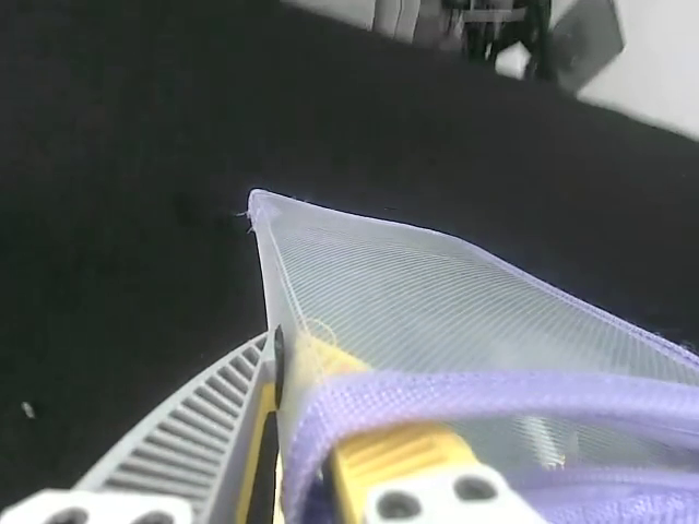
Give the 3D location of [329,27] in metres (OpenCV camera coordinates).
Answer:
(-0.006, -0.177, 0.387)

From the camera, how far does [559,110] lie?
41.2cm

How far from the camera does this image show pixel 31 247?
0.898ft

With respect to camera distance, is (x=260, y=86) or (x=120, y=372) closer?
(x=120, y=372)

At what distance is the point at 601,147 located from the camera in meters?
0.408

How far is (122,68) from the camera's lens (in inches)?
12.97

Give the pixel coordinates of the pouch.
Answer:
[459,316]

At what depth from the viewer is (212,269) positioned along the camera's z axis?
0.964ft

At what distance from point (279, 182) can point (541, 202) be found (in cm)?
19.6

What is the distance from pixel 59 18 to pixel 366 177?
231mm

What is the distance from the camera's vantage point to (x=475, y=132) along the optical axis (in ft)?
1.254

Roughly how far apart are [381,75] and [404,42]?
0.142ft

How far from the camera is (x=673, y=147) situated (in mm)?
429

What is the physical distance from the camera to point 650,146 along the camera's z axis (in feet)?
1.386

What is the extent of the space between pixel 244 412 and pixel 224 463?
13 millimetres

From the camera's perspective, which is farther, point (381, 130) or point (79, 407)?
point (381, 130)

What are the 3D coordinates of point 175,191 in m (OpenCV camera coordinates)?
(-0.100, -0.039, 0.306)
